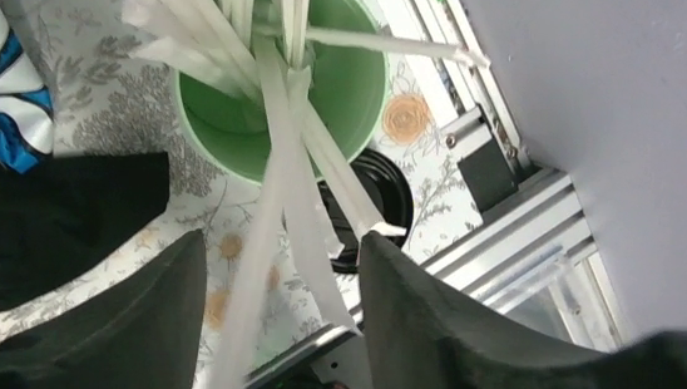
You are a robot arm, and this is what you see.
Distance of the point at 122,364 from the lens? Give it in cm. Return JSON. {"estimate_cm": 7.5}
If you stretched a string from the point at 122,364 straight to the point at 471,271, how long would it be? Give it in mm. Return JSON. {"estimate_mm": 458}
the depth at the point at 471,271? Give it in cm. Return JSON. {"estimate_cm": 50.8}
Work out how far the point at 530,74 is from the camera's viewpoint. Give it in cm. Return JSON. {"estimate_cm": 46.8}
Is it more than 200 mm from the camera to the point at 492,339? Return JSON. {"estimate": false}
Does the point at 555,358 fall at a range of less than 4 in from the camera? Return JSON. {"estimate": true}
